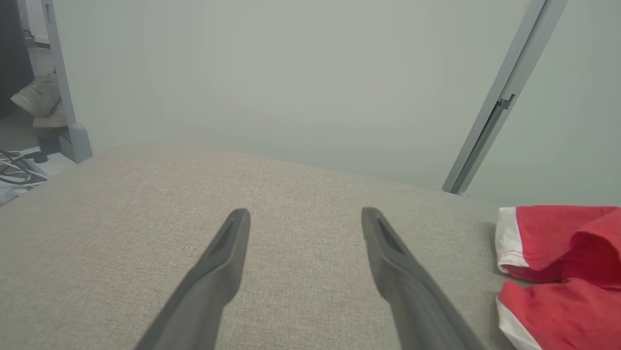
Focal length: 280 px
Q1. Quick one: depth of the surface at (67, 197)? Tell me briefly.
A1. Somewhere near 28.7 cm.

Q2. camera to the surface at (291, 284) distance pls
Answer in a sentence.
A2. That's 22.6 cm.

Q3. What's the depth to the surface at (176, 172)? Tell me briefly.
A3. 35.4 cm, roughly.

